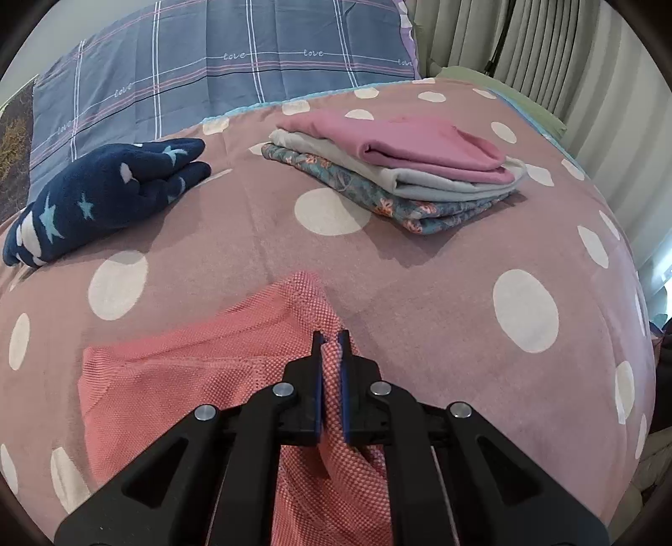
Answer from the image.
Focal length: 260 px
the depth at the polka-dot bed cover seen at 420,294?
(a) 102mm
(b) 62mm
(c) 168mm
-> c
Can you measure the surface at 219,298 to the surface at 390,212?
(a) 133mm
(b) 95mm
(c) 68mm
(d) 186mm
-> a
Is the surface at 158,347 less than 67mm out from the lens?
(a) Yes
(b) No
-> b
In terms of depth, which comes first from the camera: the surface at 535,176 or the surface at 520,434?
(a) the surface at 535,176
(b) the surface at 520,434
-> b
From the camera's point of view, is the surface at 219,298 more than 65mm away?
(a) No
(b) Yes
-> b
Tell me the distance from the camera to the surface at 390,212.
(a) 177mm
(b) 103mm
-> a
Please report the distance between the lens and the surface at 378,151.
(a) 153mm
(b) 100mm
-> a
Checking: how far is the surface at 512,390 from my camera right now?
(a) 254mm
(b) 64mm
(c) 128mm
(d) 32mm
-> c
